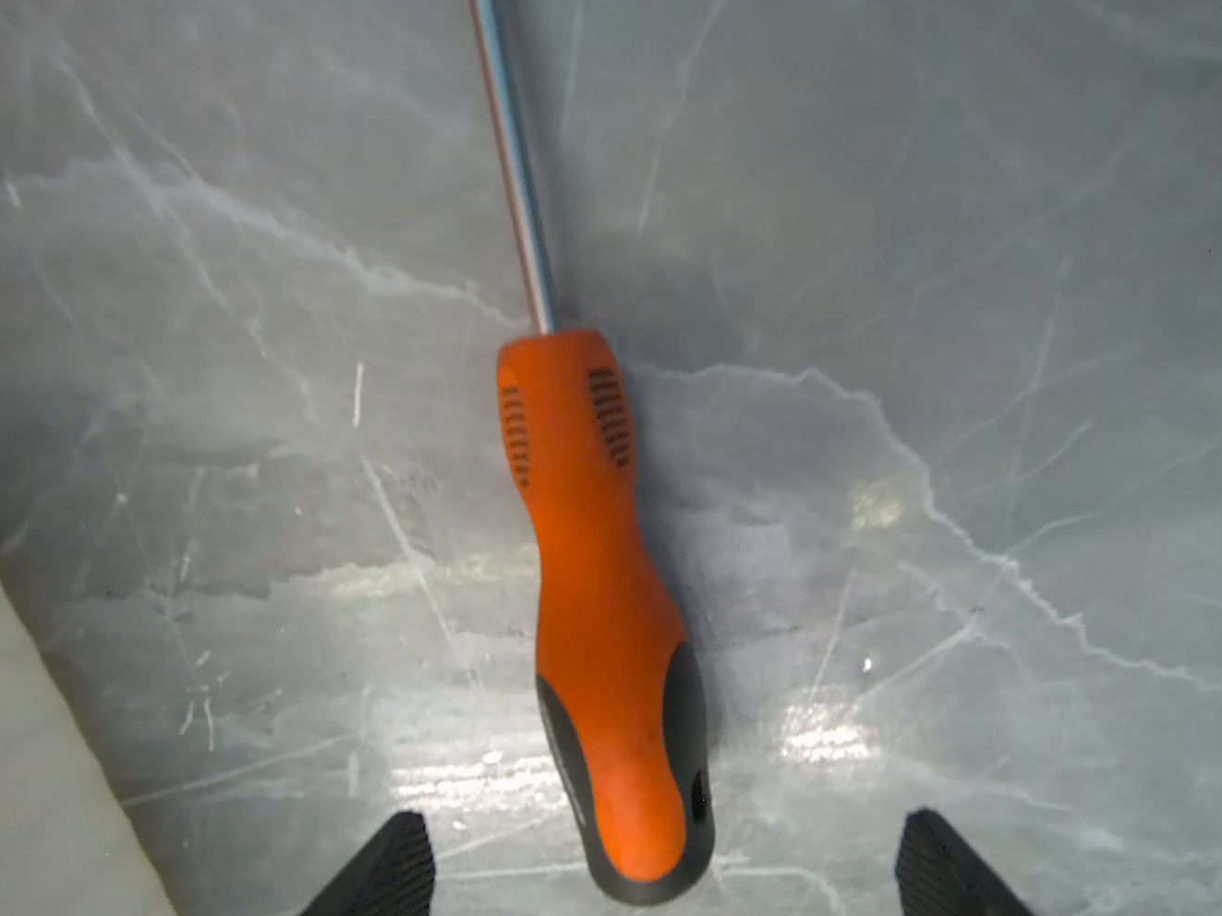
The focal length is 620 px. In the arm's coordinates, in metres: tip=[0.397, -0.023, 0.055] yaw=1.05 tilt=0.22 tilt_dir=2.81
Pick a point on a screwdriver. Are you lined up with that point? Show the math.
Screwdriver: pixel (618, 680)
Where the gripper would land: (689, 777)
Error right in the image ≈ -0.012 m
Error up in the image ≈ 0.017 m
Image right, in the arm's axes = (cos(yaw), sin(yaw)) = (cos(1.05), sin(1.05)) = (0.498, 0.867)
Image up, in the arm's axes = (-sin(yaw), cos(yaw)) = (-0.867, 0.498)
Move = error right × image right + error up × image up = -0.012 × (0.498, 0.867) + 0.017 × (-0.867, 0.498) = (-0.021, -0.002) m
Target = tip + move = (0.397, -0.023) + (-0.021, -0.002) = (0.376, -0.025) m
Length of the move = √((-0.021)² + (-0.002)²) = 0.021 m
Lined up (within 0.02 m)? 0.021 ≥ 0.02, so no
